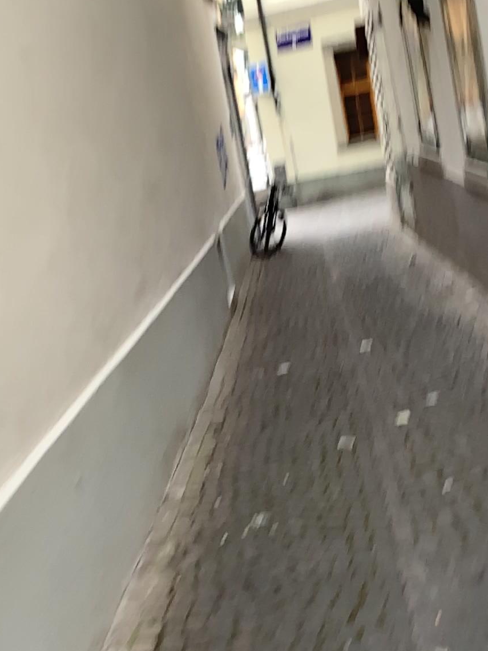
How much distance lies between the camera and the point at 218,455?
4554mm

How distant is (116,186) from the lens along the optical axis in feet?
14.5

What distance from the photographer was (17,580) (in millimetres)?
2341

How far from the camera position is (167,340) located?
4683mm

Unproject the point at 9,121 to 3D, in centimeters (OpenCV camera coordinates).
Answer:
(-76, -66, 299)

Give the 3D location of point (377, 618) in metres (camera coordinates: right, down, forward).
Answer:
(0.42, 0.91, 2.82)

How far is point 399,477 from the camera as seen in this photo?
12.8 feet

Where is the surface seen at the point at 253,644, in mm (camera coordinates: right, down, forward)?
(29, 980, 2782)

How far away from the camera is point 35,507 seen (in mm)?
2568

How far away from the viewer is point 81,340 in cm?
343

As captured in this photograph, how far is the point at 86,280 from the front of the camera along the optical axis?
3.63m

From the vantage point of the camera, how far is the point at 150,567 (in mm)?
3398
